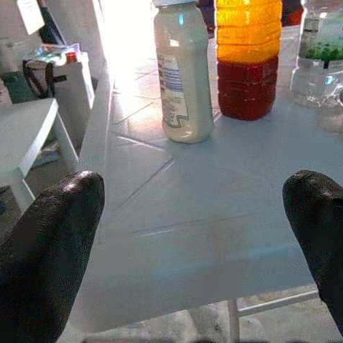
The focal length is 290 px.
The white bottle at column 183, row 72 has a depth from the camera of 24.6 cm.
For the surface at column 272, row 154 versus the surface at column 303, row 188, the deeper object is the surface at column 272, row 154.
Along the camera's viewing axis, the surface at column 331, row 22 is 28.6 cm out.
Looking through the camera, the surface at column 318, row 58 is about 31.0 cm away.
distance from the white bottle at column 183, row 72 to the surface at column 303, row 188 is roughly 18.3 cm
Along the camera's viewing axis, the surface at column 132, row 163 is 27.5 cm out.
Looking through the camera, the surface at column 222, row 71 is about 31.5 cm away.
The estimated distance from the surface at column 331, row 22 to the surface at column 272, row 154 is 15.4 cm.
